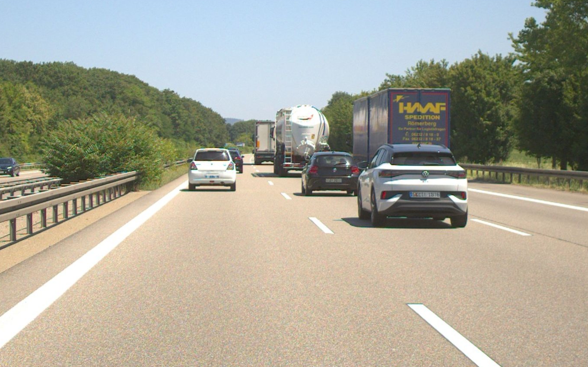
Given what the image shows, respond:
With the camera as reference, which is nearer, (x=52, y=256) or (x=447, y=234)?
(x=52, y=256)

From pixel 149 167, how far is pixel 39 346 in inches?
1558

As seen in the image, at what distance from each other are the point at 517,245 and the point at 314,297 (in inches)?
358

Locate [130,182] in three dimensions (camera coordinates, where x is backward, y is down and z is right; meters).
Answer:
(-41.84, -0.04, -4.64)

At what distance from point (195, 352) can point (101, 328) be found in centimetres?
166

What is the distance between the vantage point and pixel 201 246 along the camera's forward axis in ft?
73.6

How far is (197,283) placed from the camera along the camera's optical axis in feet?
54.1

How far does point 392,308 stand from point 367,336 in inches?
78.3

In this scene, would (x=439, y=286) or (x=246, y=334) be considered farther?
(x=439, y=286)

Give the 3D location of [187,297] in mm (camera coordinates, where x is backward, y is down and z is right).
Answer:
(-14845, 1143, -1070)

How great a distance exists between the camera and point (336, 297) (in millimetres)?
14982

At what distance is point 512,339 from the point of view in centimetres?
1201

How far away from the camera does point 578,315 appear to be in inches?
537

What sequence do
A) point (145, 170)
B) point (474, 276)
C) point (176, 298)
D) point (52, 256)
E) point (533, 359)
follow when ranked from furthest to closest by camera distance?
point (145, 170), point (52, 256), point (474, 276), point (176, 298), point (533, 359)

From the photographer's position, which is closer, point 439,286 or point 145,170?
point 439,286

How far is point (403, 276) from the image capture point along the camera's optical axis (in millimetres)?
17629

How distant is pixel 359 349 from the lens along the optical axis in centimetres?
1116

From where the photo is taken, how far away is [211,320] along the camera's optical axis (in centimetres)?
1291

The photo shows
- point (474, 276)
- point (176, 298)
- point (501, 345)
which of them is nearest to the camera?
point (501, 345)

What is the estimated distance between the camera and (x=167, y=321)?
12884 millimetres

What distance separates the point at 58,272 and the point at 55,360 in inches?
288

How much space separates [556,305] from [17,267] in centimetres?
730

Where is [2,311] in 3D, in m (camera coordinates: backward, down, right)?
(-13.46, 1.17, -2.66)
